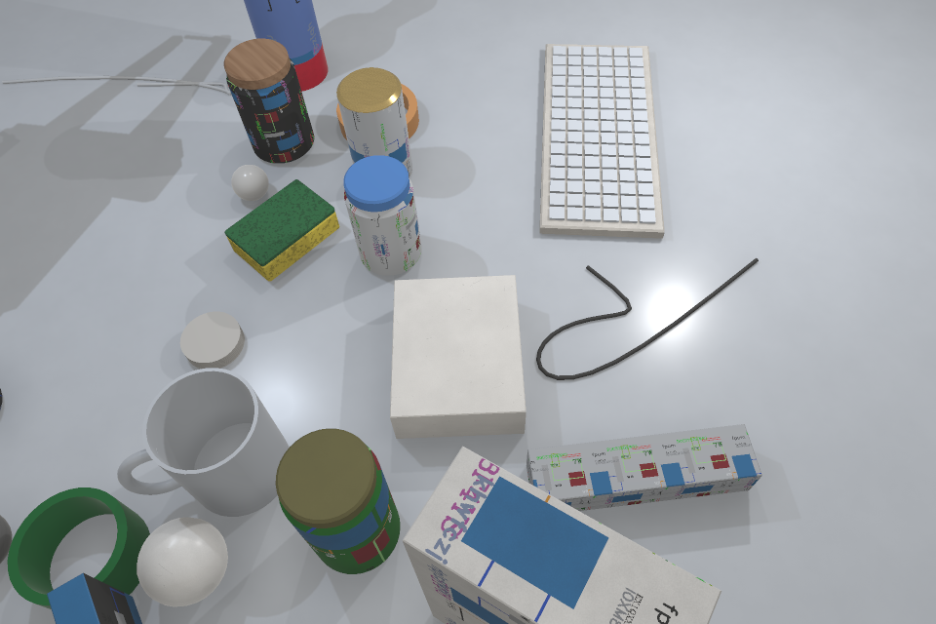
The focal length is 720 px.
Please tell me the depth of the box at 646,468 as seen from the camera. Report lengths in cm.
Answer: 59.2 cm
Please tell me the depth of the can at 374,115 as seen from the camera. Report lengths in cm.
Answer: 72.0 cm
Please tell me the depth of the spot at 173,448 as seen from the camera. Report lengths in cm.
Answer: 60.0 cm
